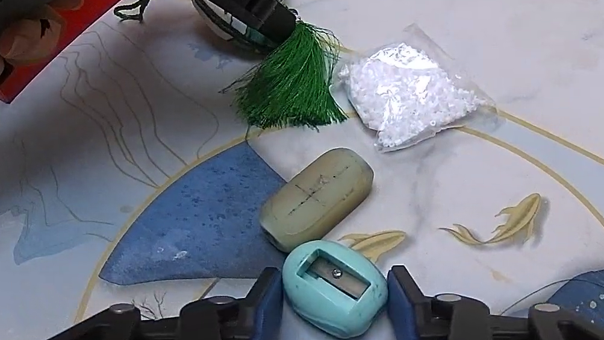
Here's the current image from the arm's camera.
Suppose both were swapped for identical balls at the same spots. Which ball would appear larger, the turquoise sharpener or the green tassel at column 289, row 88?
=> the turquoise sharpener
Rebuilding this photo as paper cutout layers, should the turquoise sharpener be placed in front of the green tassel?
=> yes
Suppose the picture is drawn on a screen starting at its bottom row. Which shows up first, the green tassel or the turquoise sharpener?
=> the turquoise sharpener
